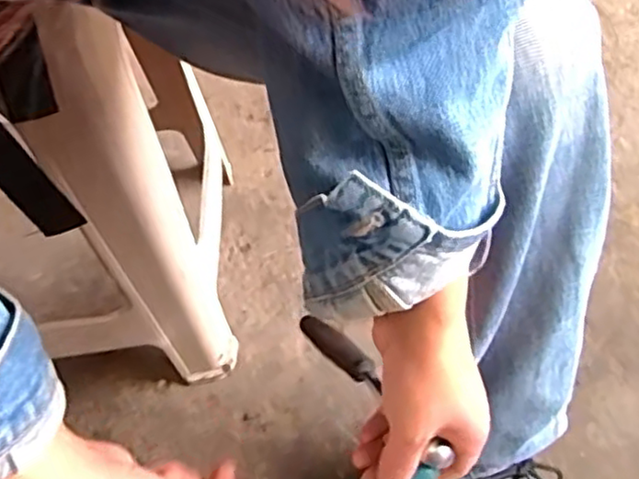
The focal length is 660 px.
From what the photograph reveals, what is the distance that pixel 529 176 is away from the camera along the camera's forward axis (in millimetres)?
369

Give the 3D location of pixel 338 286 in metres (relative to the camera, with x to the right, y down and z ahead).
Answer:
(0.010, 0.023, 0.335)

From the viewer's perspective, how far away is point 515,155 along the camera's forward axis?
1.195ft

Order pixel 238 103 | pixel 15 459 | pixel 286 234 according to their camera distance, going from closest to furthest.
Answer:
pixel 15 459, pixel 286 234, pixel 238 103

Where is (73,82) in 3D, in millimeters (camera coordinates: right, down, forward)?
(-186, -121, 519)

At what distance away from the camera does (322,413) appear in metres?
0.730

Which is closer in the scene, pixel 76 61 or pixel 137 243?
pixel 76 61

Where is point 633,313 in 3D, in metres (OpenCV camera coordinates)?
(0.380, 0.090, 0.768)

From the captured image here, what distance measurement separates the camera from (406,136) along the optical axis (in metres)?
0.299

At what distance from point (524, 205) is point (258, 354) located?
47.7cm

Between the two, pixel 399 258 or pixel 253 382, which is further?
pixel 253 382

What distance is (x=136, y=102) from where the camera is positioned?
0.595 meters

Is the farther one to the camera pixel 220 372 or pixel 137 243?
pixel 220 372

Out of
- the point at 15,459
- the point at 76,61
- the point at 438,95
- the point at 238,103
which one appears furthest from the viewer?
the point at 238,103

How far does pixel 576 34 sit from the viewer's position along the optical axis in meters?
0.342

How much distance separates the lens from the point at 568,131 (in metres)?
0.367

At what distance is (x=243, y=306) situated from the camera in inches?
32.86

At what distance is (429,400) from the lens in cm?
34.8

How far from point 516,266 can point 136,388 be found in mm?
503

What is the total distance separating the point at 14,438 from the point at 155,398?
0.423 metres

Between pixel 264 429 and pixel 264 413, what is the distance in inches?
0.78

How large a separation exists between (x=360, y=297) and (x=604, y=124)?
182 mm

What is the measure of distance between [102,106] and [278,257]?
0.373 metres
